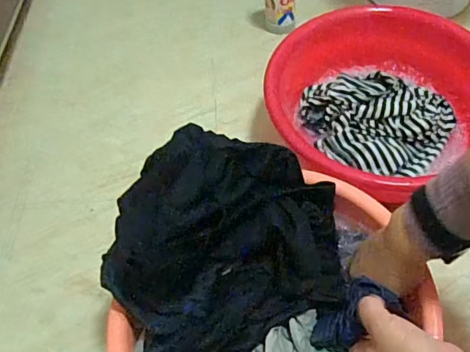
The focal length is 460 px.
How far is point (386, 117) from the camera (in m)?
0.743
